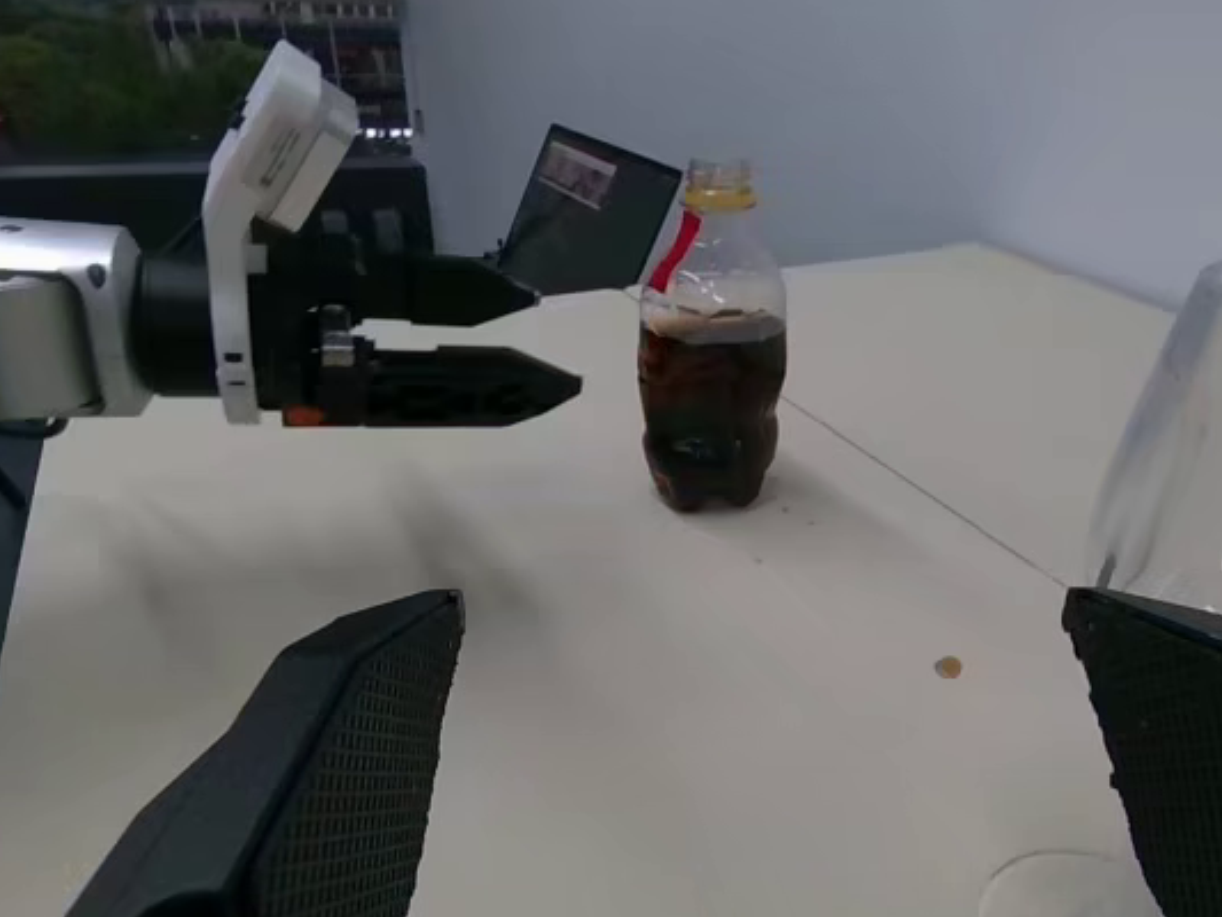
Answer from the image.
Need to know how long the dark drink at (714, 372) is before moving on. Answer in centimetres. Digits only.
8.2
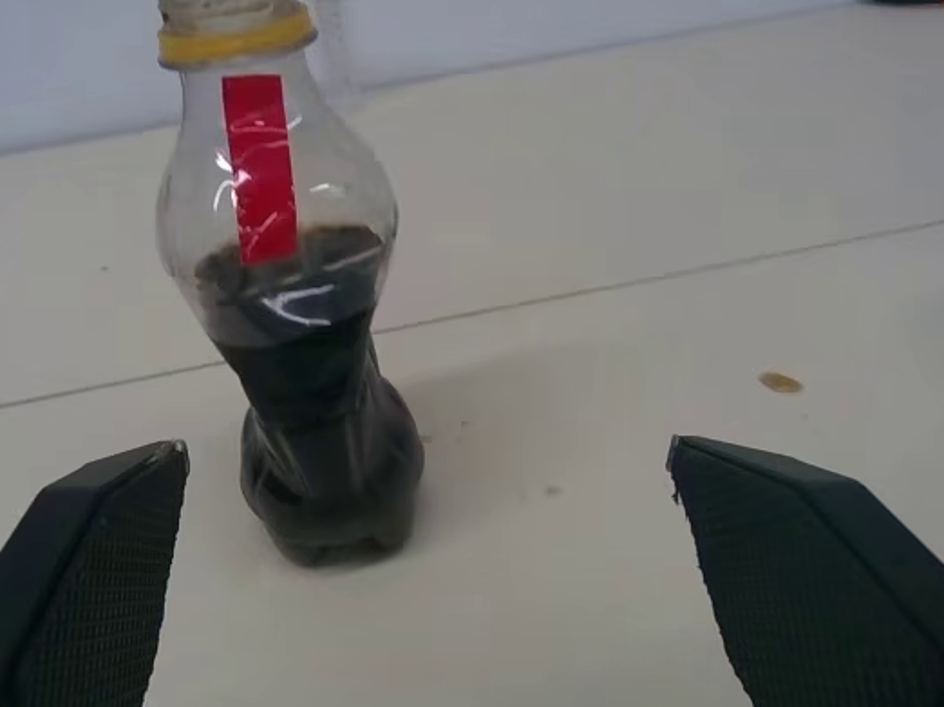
Need to know how long the red label at (252, 102) is before moving on. Answer in centimetres. Digits only.
3.7
